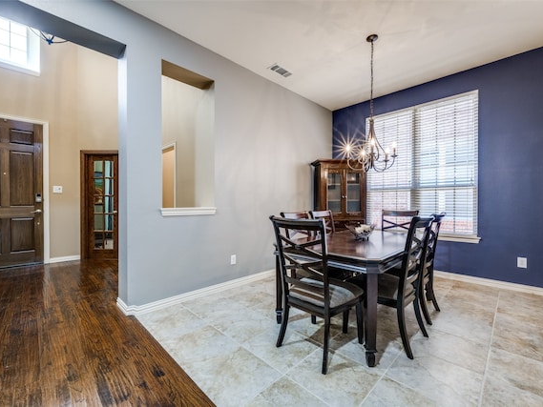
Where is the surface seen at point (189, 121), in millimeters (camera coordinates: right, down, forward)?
(-1208, -1206, 3701)

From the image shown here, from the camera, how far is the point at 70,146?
14.8 ft

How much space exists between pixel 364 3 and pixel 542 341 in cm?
313

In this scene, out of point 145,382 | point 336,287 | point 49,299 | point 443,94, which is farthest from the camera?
point 443,94

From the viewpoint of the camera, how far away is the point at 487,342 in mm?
1907

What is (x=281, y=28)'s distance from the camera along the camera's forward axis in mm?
2613

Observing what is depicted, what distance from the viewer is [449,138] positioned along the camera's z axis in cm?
357

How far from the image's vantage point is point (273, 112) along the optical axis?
3775 millimetres

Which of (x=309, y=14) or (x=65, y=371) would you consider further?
(x=309, y=14)

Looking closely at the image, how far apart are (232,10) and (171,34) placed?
0.75 metres

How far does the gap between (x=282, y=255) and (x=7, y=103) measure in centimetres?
506

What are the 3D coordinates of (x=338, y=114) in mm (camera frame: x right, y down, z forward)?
(1292, -1713, 4876)

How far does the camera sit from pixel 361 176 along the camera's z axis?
4251 mm

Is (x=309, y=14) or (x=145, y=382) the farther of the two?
(x=309, y=14)

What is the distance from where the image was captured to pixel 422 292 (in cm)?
210

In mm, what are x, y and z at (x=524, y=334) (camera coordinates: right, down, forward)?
(2019, 1045, 2020)

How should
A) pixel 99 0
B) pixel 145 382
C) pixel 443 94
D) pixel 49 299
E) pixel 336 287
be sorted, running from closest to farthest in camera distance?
1. pixel 145 382
2. pixel 336 287
3. pixel 99 0
4. pixel 49 299
5. pixel 443 94

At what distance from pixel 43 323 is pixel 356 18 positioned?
4.03m

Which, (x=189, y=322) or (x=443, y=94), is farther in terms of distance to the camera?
(x=443, y=94)

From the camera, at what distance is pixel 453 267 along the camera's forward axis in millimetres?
3514

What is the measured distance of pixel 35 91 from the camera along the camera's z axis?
163 inches

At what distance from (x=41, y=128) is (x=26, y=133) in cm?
23

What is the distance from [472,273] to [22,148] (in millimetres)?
6965
